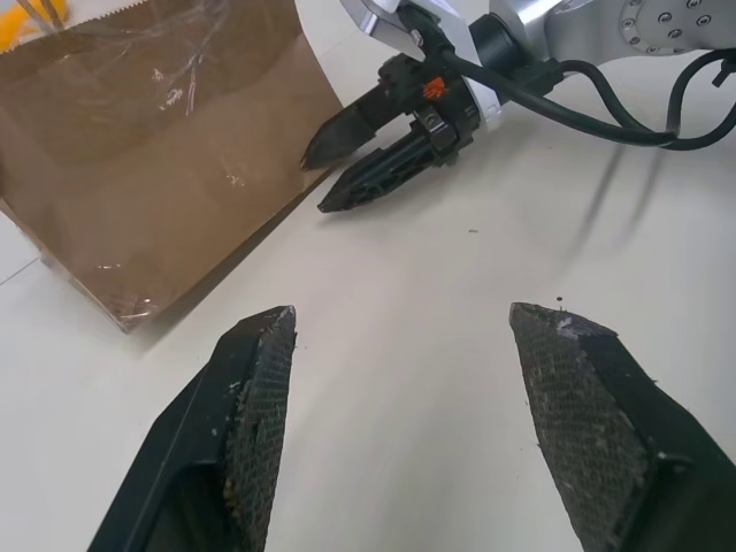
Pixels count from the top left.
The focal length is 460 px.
In this picture, how far from the camera is the surface at (85, 184)? Reply in plain English.
=> It's 20.9 cm away.
At what distance from the camera does the bag at (162, 148) appear? Reply in plain English.
=> That's 22.8 cm.
How far does the camera sit from the surface at (370, 224)? Reply in plain English.
=> About 28.2 cm from the camera.
